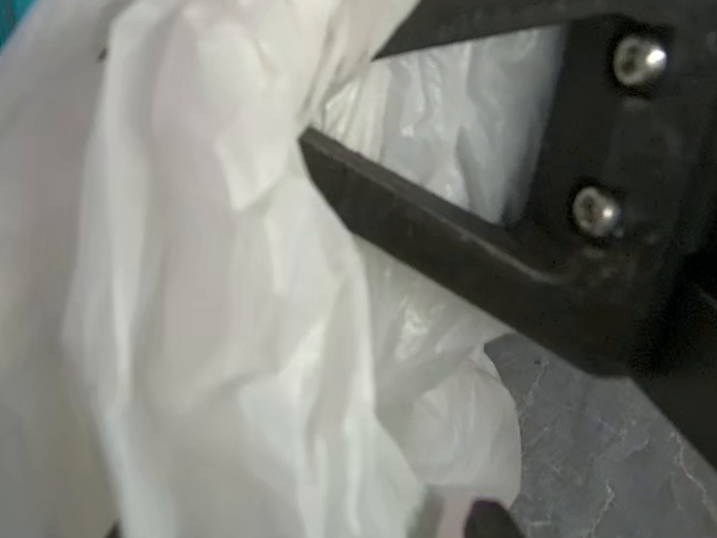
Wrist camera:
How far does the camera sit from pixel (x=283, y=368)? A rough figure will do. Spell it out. seventy-two millimetres
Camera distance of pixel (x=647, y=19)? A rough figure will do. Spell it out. ninety-one millimetres
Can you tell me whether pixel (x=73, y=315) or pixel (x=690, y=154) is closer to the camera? pixel (x=73, y=315)
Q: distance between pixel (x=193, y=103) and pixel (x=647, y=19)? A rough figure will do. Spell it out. sixty-one millimetres
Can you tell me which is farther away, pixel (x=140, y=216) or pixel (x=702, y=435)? pixel (x=702, y=435)
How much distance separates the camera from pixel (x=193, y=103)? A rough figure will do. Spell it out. sixty-eight millimetres
